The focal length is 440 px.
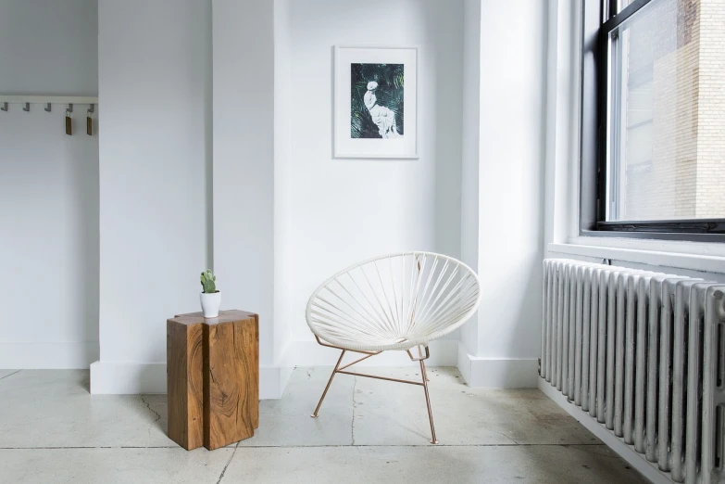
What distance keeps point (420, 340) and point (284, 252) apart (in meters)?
1.16

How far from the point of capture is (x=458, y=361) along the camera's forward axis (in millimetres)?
2822

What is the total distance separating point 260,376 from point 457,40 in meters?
2.38

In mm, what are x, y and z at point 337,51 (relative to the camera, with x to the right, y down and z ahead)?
(-160, -1218, 2797)

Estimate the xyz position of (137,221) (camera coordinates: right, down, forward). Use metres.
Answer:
(-1.22, -0.11, 2.36)

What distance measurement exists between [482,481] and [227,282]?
59.2 inches

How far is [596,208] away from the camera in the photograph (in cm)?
223

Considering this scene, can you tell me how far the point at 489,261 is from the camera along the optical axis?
247 centimetres

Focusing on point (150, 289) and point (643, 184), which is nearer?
point (643, 184)

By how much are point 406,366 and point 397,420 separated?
80cm

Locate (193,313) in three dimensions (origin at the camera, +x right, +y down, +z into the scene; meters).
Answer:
(-0.77, 0.33, 2.00)

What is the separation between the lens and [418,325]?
7.63ft

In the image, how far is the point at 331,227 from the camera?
2.85 meters

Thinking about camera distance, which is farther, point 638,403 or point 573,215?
point 573,215

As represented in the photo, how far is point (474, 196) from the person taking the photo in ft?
8.33

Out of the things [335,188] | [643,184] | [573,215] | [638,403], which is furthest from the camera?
[335,188]

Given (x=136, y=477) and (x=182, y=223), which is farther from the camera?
(x=182, y=223)

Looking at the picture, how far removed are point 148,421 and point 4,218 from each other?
1735 mm

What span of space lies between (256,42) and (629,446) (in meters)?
2.41

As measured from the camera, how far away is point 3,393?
232 cm

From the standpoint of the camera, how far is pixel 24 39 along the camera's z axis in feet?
8.89

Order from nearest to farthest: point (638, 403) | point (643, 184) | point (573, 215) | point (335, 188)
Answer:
1. point (638, 403)
2. point (643, 184)
3. point (573, 215)
4. point (335, 188)

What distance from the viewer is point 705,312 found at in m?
1.14
